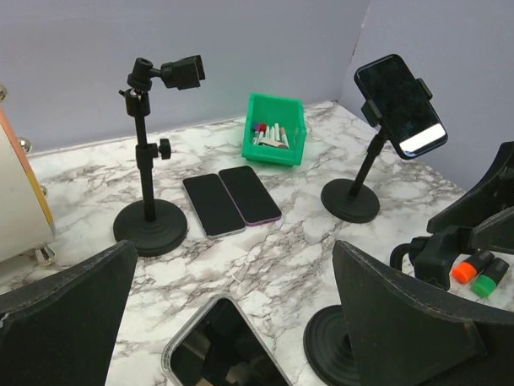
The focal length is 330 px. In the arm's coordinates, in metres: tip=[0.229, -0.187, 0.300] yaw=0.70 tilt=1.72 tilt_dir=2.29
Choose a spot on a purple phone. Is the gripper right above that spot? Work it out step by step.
Purple phone: at (258, 209)
Going straight down, the gripper lands at: (215, 377)
Gap right in the picture: about 0.058 m
Gap up in the picture: about 0.331 m
Picture right, in the arm's axes = (cos(yaw), sin(yaw)) = (cos(0.70), sin(0.70)) = (0.765, 0.644)
Picture up, in the arm's axes = (-sin(yaw), cos(yaw)) = (-0.644, 0.765)
Move = gap right * picture right + gap up * picture up = 0.058 * (0.765, 0.644) + 0.331 * (-0.644, 0.765) = (-0.169, 0.291) m
New position = tip + move = (0.229, -0.187) + (-0.169, 0.291) = (0.060, 0.104) m
Distance to move = sqrt((-0.169)^2 + 0.291^2) = 0.337 m
Lined up (within 0.02 m)? 0.337 >= 0.02, so no
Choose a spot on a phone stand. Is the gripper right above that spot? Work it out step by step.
Phone stand: at (151, 223)
Going straight down, the gripper lands at: (215, 377)
Gap right in the picture: about -0.111 m
Gap up in the picture: about 0.262 m
Picture right, in the arm's axes = (cos(yaw), sin(yaw)) = (cos(0.70), sin(0.70)) = (0.765, 0.644)
Picture up, in the arm's axes = (-sin(yaw), cos(yaw)) = (-0.644, 0.765)
Move = gap right * picture right + gap up * picture up = -0.111 * (0.765, 0.644) + 0.262 * (-0.644, 0.765) = (-0.254, 0.129) m
New position = tip + move = (0.229, -0.187) + (-0.254, 0.129) = (-0.025, -0.058) m
Distance to move = sqrt((-0.254)^2 + 0.129^2) = 0.285 m
Lined up (within 0.02 m)? 0.285 >= 0.02, so no
